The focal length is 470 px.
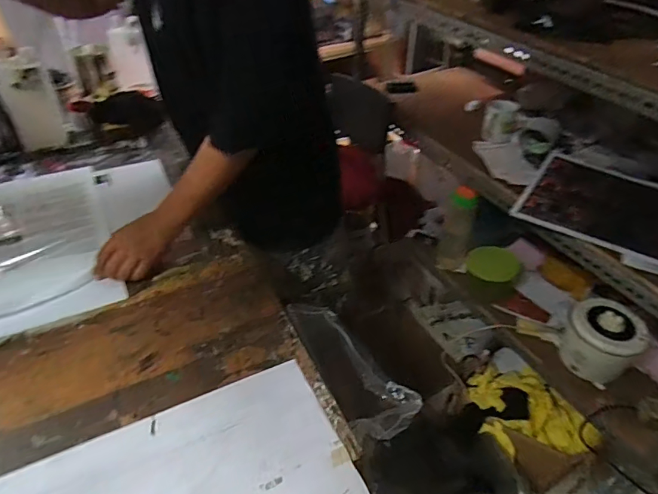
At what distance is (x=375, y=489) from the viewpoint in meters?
1.18

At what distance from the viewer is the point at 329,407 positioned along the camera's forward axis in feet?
2.07

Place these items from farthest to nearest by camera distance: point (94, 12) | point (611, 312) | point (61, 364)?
point (611, 312) → point (94, 12) → point (61, 364)

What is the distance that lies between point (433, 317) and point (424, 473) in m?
0.65

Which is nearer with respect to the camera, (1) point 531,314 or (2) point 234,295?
(2) point 234,295

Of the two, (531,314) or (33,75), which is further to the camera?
(531,314)

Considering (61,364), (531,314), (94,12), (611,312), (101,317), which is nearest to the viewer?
(61,364)

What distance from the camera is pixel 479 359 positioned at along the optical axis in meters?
1.42

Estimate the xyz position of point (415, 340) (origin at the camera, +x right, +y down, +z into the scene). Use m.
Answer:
(0.329, 0.357, 1.764)

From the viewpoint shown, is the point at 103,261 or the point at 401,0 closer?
the point at 103,261

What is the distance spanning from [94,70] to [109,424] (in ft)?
3.76

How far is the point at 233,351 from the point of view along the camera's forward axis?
0.70 m

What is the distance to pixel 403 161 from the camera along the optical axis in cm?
182.1

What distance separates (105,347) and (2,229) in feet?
1.43

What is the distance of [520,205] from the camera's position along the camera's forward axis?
1.04 meters

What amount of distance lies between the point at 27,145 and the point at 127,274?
2.061ft

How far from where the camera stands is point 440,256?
1.48 metres

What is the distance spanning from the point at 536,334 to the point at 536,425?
0.874 feet

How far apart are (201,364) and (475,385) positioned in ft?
3.12

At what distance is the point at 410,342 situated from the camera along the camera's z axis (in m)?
1.77

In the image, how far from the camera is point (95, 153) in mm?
1243

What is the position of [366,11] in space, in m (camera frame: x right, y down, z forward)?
(0.122, -0.770, 1.518)

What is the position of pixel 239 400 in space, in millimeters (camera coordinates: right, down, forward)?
(-121, 209, 637)
